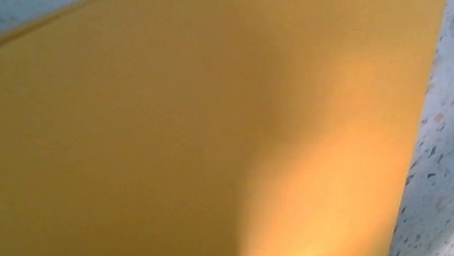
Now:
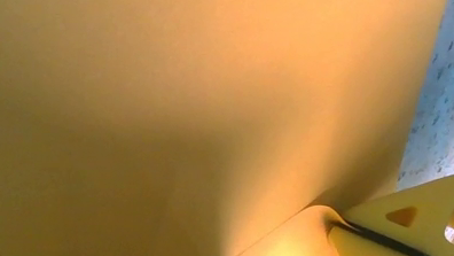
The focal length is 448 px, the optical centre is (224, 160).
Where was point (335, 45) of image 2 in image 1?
out of view
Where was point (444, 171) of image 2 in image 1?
out of view
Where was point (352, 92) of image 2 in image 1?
out of view
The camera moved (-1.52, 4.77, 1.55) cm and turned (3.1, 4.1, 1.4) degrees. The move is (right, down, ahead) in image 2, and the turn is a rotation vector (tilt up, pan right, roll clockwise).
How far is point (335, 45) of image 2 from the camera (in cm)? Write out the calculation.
Match in image 1: out of view, so can't triangulate
Estimated depth: about 8.0 cm
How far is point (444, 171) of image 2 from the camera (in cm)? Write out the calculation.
Match in image 1: out of view, so can't triangulate
Estimated depth: about 15.0 cm
